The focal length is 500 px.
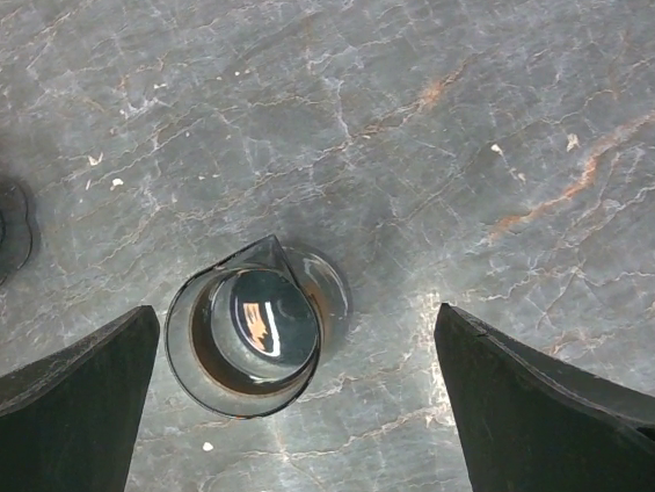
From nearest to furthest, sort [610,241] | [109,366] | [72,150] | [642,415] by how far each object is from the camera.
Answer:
[642,415] < [109,366] < [610,241] < [72,150]

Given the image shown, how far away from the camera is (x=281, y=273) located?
0.755ft

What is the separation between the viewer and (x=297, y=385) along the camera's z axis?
0.757 ft

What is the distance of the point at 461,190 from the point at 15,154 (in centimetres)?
33.0

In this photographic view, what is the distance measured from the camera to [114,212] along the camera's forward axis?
361mm

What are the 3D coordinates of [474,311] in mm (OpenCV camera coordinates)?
(98, 44, 339)

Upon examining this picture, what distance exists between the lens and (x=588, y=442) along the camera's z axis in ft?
0.238

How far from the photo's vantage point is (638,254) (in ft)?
1.083

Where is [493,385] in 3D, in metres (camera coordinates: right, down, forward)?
(0.035, 0.030, 0.107)

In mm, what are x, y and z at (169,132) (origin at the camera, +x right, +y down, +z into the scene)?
(-115, -82, 358)

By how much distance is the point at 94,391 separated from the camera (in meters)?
0.100

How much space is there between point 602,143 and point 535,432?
29.9 centimetres

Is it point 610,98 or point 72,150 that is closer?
point 610,98

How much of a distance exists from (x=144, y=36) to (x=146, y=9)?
19 mm

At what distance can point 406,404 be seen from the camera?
0.342 meters

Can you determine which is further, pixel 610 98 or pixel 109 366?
pixel 610 98

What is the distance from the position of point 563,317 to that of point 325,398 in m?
0.168

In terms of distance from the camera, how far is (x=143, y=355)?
132mm

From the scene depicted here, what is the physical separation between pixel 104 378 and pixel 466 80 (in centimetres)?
30.7

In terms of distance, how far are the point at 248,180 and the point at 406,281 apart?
5.13 inches

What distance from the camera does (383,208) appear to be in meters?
0.344

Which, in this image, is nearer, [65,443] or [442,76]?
[65,443]

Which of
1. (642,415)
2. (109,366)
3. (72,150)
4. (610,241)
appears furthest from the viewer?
(72,150)
